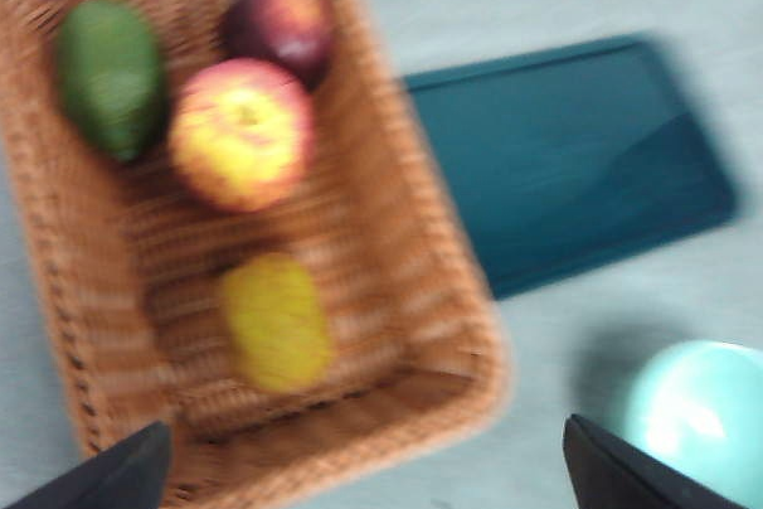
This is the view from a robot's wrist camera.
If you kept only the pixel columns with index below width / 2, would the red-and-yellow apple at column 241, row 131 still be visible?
yes
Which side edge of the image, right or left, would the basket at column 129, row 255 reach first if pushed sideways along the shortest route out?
left
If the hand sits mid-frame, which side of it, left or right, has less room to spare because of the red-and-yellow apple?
left
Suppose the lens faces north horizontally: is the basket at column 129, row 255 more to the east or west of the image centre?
west
